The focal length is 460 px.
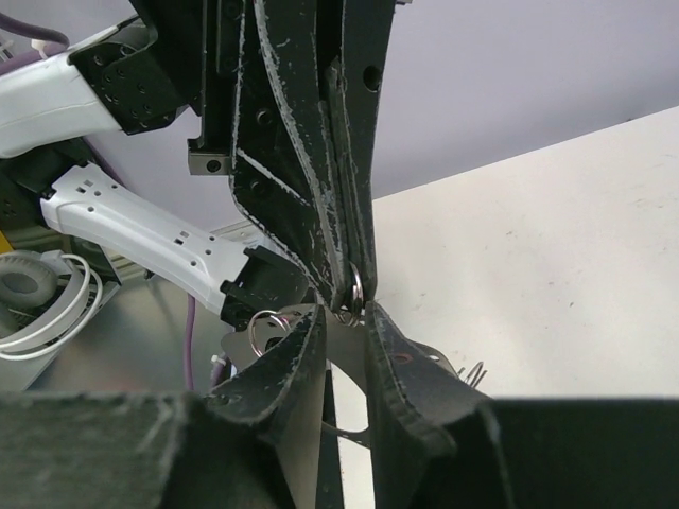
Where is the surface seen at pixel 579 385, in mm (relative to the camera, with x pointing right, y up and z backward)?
(224, -122, -419)

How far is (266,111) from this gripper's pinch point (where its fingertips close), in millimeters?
91

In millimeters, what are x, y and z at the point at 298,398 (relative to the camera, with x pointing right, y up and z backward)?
(-7, -24, -77)

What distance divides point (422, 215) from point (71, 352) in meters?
0.558

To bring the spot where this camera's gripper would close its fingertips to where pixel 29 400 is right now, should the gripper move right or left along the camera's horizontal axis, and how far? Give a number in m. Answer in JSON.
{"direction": "left", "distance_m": 0.025}

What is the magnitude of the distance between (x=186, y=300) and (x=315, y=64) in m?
0.583

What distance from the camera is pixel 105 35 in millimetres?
292

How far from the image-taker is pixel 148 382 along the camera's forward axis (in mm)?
594

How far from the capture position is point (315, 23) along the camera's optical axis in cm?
16.7

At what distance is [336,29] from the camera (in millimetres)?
171

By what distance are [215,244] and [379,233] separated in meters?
0.268

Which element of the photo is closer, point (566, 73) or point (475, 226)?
point (475, 226)

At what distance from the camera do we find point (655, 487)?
2.9 centimetres

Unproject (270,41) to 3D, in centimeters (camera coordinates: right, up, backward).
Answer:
(-2.5, 7.6, -16.4)

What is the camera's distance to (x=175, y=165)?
0.709 meters

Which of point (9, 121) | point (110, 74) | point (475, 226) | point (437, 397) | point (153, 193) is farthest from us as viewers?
point (153, 193)

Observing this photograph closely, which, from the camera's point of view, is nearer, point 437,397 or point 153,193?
point 437,397

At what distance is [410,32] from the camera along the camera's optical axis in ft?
2.005

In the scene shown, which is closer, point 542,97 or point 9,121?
point 9,121

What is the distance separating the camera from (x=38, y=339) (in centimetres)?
64.3

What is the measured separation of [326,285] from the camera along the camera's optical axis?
0.165 m

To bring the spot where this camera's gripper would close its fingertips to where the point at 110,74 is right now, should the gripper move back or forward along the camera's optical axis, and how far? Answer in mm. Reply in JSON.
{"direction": "forward", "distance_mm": 142}

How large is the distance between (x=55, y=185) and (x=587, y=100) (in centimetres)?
72.4

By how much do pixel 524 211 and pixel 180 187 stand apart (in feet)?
1.701

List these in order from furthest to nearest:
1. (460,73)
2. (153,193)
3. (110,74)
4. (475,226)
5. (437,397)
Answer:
(153,193), (460,73), (475,226), (110,74), (437,397)

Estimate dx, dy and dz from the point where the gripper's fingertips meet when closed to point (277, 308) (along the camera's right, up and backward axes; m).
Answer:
(-0.063, -0.034, -0.306)

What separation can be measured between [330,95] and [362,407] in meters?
0.373
